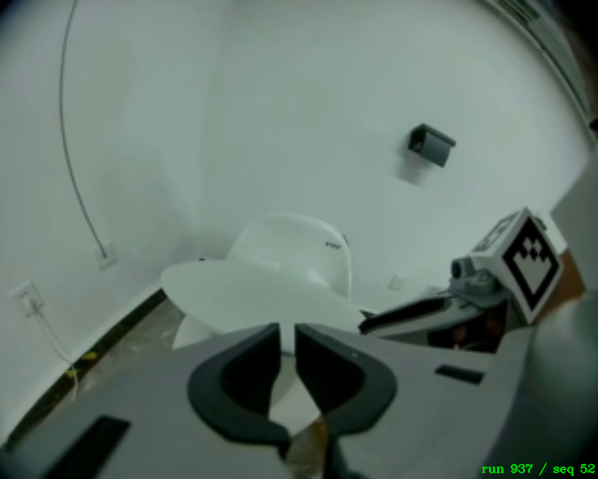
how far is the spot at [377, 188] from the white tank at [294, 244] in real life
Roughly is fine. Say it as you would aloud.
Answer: Four hundred eighty-nine millimetres
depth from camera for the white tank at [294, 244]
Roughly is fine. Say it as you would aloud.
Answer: Five hundred thirty-three millimetres
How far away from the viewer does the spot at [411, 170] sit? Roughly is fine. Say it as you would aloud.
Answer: Six hundred forty-three millimetres
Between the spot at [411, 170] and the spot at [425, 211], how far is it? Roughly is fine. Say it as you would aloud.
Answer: Two hundred seventeen millimetres
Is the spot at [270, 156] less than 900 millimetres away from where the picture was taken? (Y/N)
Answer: Y
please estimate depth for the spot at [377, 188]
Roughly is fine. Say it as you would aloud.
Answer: Seven hundred three millimetres
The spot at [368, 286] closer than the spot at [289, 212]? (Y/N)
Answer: N
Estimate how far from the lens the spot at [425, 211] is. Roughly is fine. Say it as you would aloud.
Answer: Six hundred ninety-three millimetres
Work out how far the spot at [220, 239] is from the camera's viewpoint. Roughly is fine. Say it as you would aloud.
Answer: Nine hundred thirty-two millimetres
